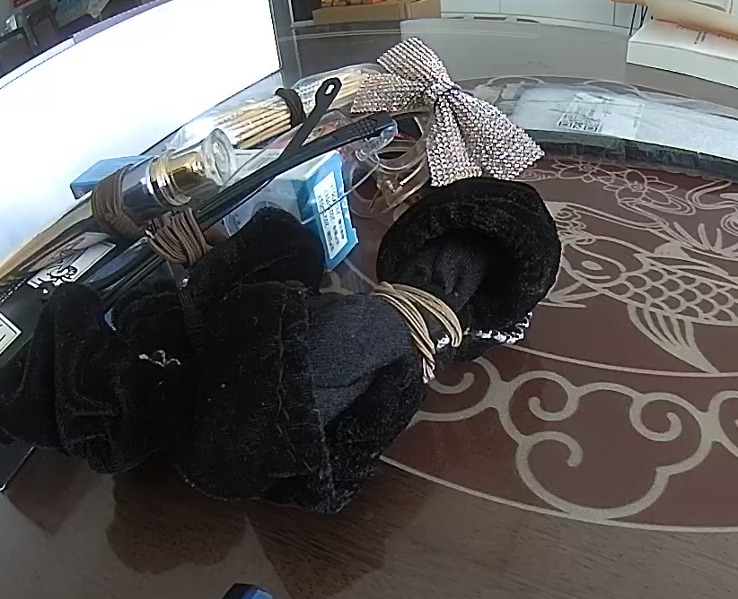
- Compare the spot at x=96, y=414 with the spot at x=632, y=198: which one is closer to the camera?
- the spot at x=96, y=414
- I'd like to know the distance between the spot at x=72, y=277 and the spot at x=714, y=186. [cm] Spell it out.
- twenty-seven centimetres
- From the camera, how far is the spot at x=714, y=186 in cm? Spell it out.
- twenty-two centimetres
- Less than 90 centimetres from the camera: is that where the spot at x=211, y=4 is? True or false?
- true
